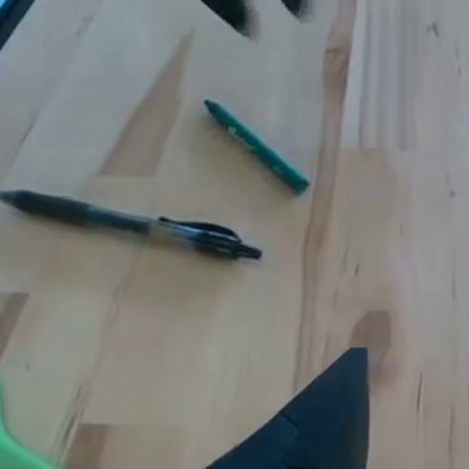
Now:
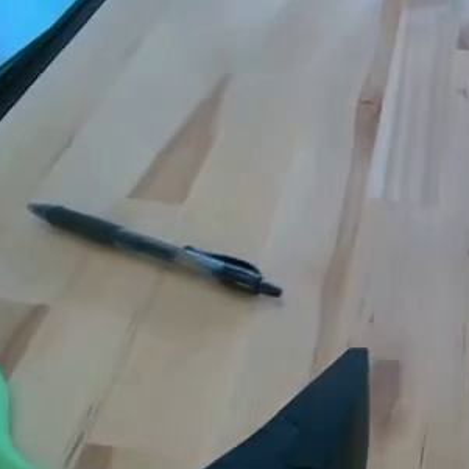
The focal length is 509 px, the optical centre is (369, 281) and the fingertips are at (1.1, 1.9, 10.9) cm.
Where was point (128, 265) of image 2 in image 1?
[103, 243]
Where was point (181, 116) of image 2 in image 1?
[144, 85]
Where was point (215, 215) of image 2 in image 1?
[187, 183]
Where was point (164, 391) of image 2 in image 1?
[152, 365]
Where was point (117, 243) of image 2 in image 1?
[90, 223]
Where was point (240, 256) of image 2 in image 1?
[216, 221]
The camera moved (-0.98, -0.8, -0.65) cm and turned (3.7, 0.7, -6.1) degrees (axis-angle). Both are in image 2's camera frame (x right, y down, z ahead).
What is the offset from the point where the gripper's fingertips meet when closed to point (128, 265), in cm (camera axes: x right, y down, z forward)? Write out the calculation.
Same point in image 1: (103, 243)
Lens distortion: small
Corrected for the turn = (103, 243) rotated by (-3.7, -0.7, 6.1) degrees = (100, 247)
Disparity in x = 100 - 128 = -28 px
Pixels from centre = 100 - 369 = -269 px
Depth = (focal length * move right - pixels from centre * move ahead) / disparity = (509 * (-0.98) - (-269) * (-0.65)) / (-28) = (-498.82 - 174.85) / (-28) = -673.67 / (-28) = 24.1 cm
Right of the camera = (x - centre x) * depth / focal length = (128 - 369) * 24.1 / 509 = -11.4 cm
Down from the camera = (y - centre y) * depth / focal length = (265 - 281) * 24.1 / 509 = -0.8 cm
From the fingertips = (right, down, depth) - fingertips = (-11.4, -0.8, 24.1) - (1.1, 1.9, 10.9) = (-12.5, -2.7, 13.2) cm
Between the fingers? no
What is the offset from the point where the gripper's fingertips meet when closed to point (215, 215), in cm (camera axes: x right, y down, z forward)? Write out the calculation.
Same point in image 1: (187, 183)
Lens distortion: small
Corrected for the turn = (187, 183) rotated by (-3.7, -0.7, 6.1) degrees = (192, 197)
Disparity in x = 192 - 215 = -23 px
Pixels from centre = 192 - 369 = -177 px
Depth = (focal length * move right - pixels from centre * move ahead) / disparity = (509 * (-0.98) - (-177) * (-0.65)) / (-23) = (-498.82 - 115.05) / (-23) = -613.87 / (-23) = 26.7 cm
Right of the camera = (x - centre x) * depth / focal length = (215 - 369) * 26.7 / 509 = -8.1 cm
Down from the camera = (y - centre y) * depth / focal length = (215 - 281) * 26.7 / 509 = -3.5 cm
From the fingertips = (right, down, depth) - fingertips = (-8.1, -3.5, 26.7) - (1.1, 1.9, 10.9) = (-9.2, -5.4, 15.8) cm
Between the fingers? no
